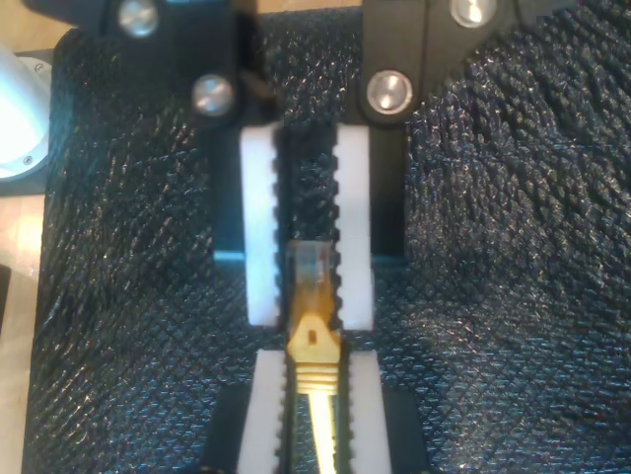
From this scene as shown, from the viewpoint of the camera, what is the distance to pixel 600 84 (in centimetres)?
41.7

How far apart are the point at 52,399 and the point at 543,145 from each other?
1.270 feet

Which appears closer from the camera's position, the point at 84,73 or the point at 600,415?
the point at 600,415

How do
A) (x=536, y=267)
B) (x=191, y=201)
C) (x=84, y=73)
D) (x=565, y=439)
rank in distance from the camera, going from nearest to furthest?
(x=565, y=439), (x=536, y=267), (x=191, y=201), (x=84, y=73)

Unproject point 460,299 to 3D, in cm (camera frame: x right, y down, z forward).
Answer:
(9.3, 4.4, 40.4)

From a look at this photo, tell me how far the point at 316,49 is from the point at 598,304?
0.265 m

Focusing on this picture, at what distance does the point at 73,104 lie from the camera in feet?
1.534

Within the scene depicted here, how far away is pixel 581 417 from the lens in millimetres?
380

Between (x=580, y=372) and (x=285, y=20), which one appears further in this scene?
(x=285, y=20)

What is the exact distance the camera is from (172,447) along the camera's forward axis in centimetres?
40.8

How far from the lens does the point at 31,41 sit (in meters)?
0.561

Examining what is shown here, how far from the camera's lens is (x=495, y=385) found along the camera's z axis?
15.40 inches

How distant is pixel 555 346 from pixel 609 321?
0.124ft

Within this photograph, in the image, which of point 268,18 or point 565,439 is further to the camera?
point 268,18

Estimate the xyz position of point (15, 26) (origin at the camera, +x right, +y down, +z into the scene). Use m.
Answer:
(-0.289, -0.196, 0.568)

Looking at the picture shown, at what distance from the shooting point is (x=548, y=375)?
0.388m

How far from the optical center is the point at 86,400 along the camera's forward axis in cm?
42.6

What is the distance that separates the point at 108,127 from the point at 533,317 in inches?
13.20

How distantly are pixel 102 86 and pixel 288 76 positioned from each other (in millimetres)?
145

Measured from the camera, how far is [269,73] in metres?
0.451

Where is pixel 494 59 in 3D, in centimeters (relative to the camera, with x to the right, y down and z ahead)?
(12.2, -12.4, 42.9)

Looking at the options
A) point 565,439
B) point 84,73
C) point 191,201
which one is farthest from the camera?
point 84,73

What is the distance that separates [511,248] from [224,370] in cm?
21.2
